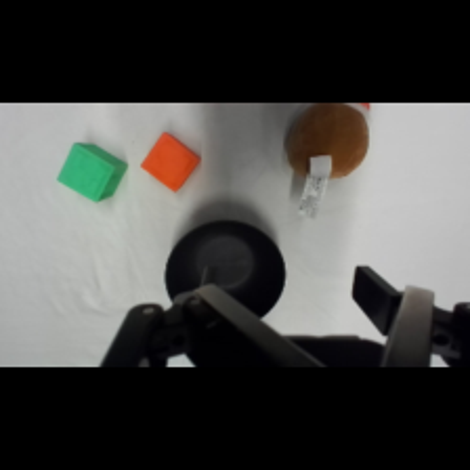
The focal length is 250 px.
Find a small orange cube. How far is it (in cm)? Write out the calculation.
Pixel: (171, 162)
Endpoints: (154, 149), (187, 175)
Size in the image = √((187 - 154)² + (175 - 149)²) = 42 px
Physical size ≈ 5.2 cm
Distance = focal length · physical size / size in the image = 250 · 5.2 / 42 = 31.0 cm
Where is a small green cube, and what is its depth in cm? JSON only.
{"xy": [89, 171], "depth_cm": 32.8}
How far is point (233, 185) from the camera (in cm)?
39.2
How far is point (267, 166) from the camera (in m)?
0.387
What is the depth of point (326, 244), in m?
0.431
